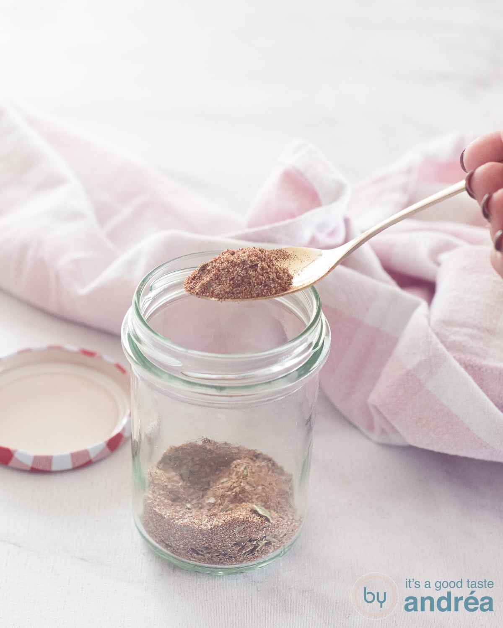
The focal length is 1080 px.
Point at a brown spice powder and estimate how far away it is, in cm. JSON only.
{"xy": [219, 503], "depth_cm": 44.6}
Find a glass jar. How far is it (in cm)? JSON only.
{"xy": [220, 419], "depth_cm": 46.0}
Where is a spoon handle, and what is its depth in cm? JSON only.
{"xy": [401, 217], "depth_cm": 44.4}
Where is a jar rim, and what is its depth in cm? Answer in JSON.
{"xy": [219, 355], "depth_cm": 41.3}
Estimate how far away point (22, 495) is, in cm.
48.5
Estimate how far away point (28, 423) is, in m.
0.510
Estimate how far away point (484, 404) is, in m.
0.482
